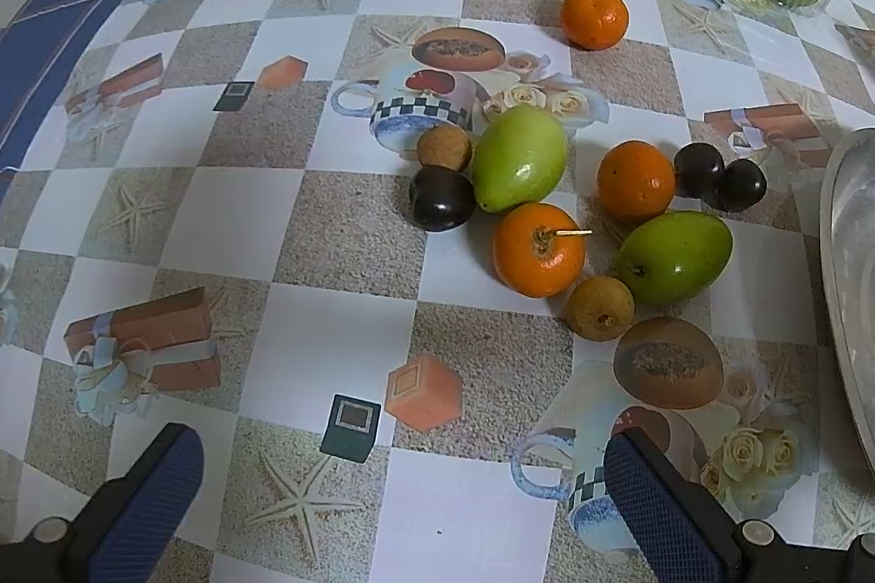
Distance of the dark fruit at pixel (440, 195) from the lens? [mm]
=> ~197mm
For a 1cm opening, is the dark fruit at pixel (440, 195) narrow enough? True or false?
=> false
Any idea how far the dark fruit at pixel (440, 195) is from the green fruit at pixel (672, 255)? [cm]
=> ~9.7cm
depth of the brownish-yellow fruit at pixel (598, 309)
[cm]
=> ~17.3cm
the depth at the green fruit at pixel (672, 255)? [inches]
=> ~6.5in
